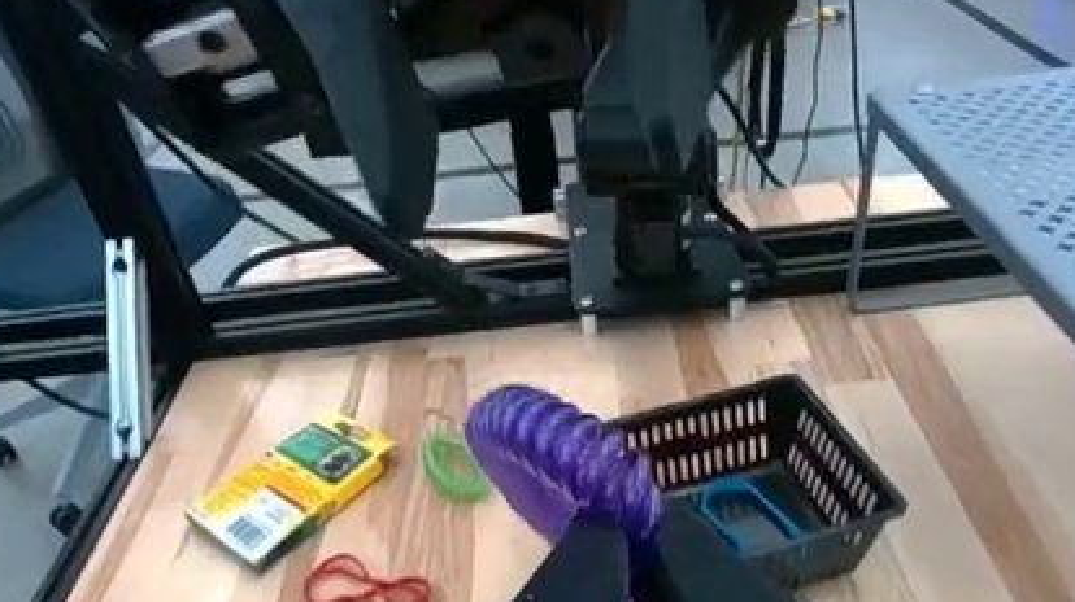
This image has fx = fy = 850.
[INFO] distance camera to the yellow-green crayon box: 0.502 meters.
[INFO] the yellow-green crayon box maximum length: 0.111 meters.
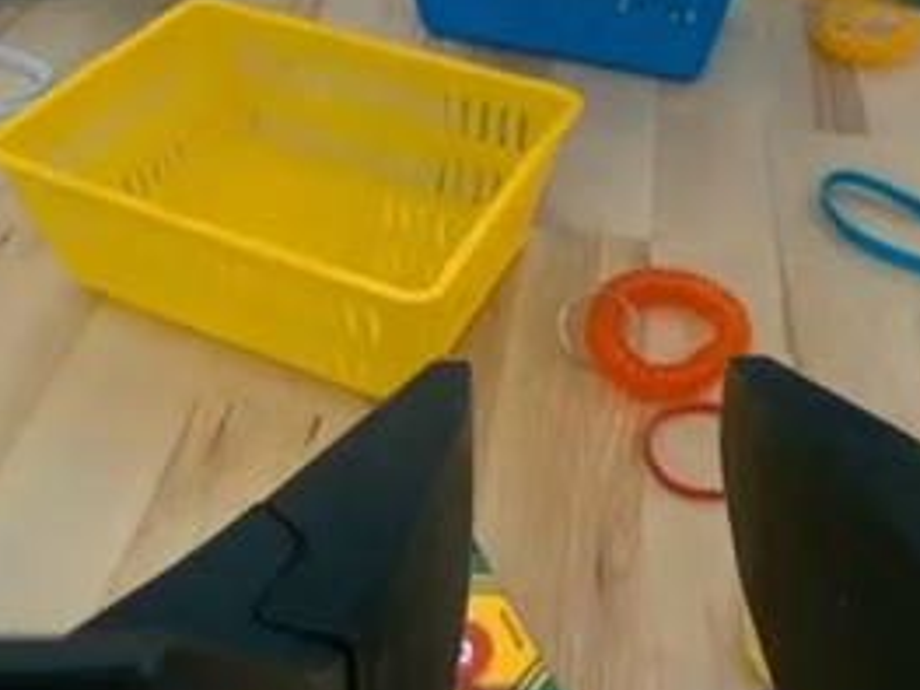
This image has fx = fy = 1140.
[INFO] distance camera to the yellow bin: 0.419 meters.
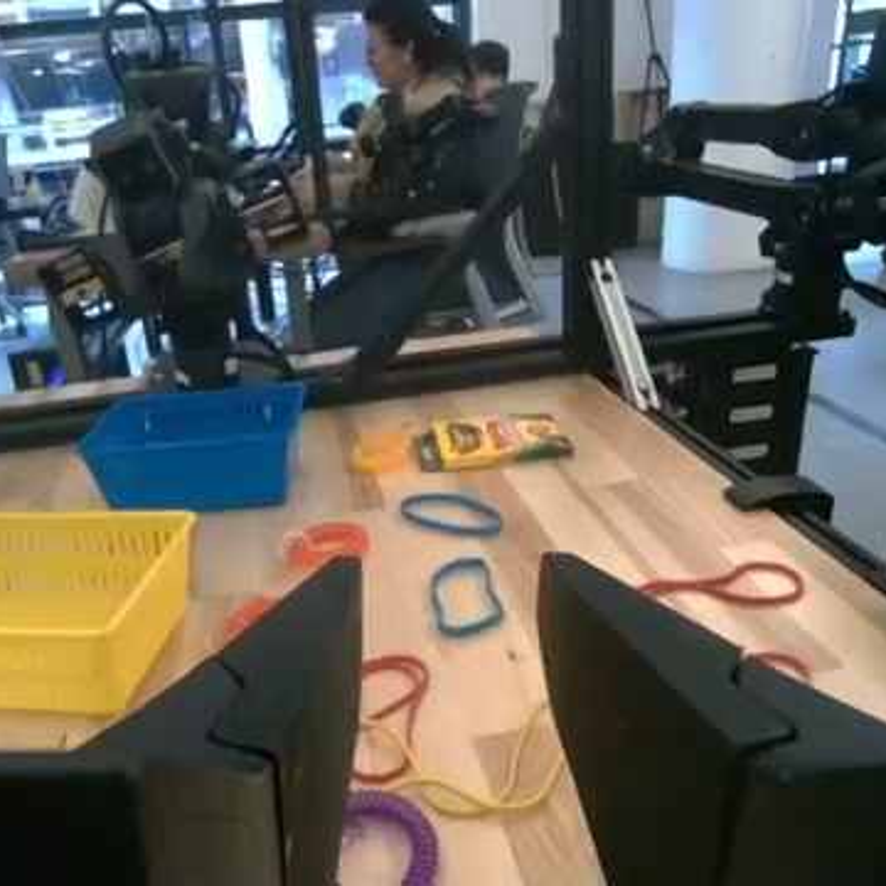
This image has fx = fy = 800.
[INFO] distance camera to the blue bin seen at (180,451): 0.546 meters.
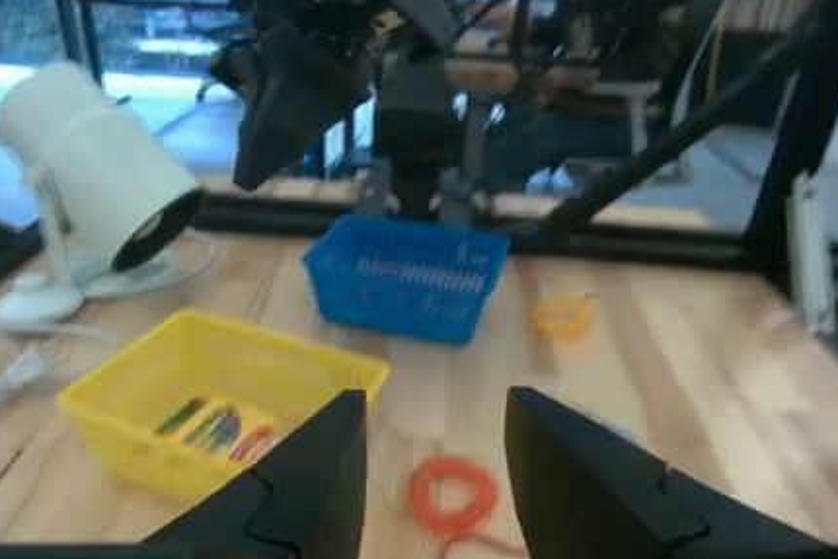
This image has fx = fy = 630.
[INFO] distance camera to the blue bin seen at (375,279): 0.486 meters.
